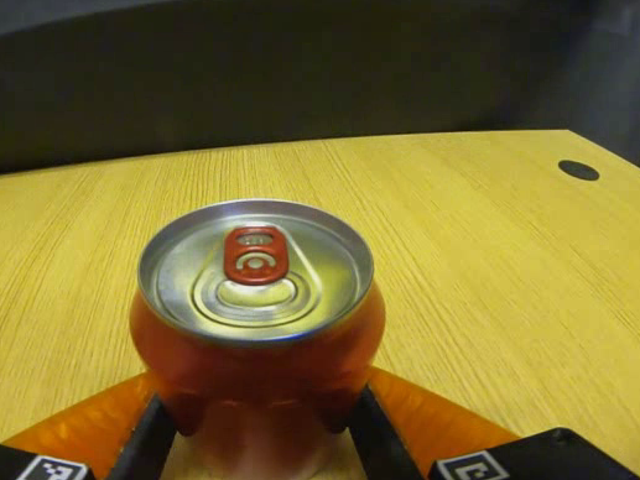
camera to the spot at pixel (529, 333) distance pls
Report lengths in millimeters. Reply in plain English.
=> The distance between the lens and the spot at pixel (529, 333) is 200mm.
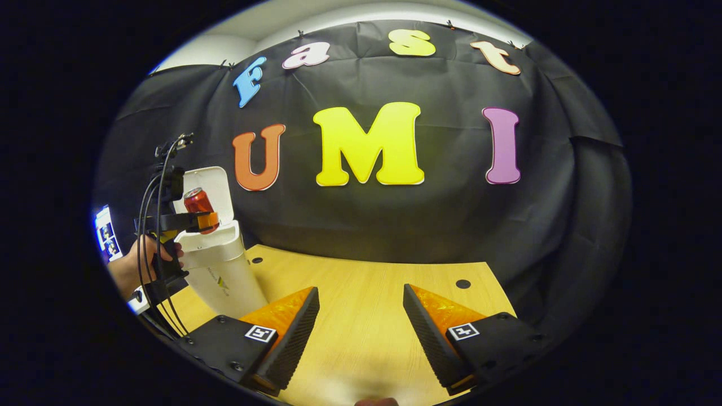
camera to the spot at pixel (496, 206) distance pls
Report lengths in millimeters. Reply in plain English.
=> The distance between the lens and the spot at pixel (496, 206) is 495mm.
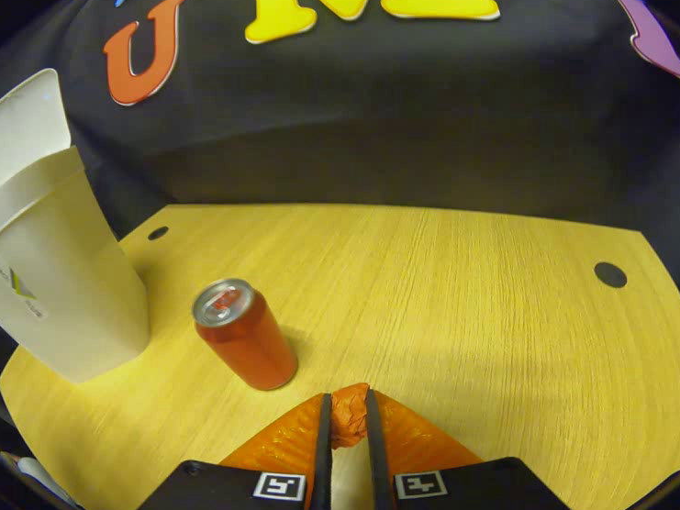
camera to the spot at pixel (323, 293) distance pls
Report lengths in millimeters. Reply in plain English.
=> The distance between the lens and the spot at pixel (323, 293) is 360mm.
